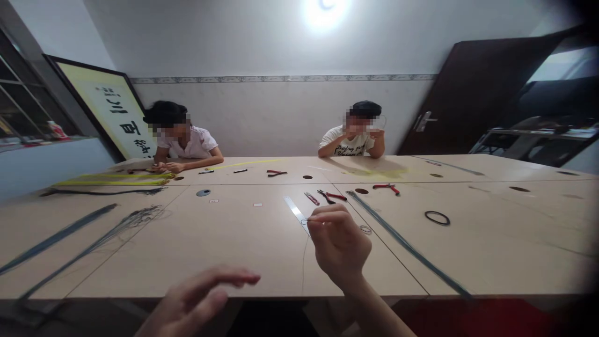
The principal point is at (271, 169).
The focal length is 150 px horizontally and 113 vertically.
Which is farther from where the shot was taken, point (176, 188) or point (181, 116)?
point (181, 116)

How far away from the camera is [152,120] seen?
85.4 centimetres

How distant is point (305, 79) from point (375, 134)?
54.87 inches

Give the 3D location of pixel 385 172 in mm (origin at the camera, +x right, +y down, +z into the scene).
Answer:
(673, 25, 871)

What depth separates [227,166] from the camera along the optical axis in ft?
3.33

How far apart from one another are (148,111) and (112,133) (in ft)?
4.37

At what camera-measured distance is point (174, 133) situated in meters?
0.94

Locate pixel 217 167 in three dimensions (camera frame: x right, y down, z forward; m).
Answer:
(-0.371, -0.018, 1.020)

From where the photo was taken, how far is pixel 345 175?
826 mm

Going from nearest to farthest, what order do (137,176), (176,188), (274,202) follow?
(274,202) → (176,188) → (137,176)

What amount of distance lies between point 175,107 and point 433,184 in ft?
5.00

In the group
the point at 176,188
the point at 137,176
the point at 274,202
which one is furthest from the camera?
the point at 137,176

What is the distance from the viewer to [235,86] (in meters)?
1.80

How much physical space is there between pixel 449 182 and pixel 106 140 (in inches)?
116.38

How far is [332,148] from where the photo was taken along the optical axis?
1.13 m

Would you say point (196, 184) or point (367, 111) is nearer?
point (196, 184)

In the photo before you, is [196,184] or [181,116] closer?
[196,184]

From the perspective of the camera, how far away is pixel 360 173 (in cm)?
86.0

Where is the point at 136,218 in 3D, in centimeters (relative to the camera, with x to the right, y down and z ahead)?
(-48.7, 23.5, 53.4)

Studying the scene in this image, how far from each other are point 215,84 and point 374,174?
2088 millimetres

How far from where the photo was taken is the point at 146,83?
5.561 ft

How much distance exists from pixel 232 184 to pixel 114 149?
6.383ft

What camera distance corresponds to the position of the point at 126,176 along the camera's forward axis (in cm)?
91.4
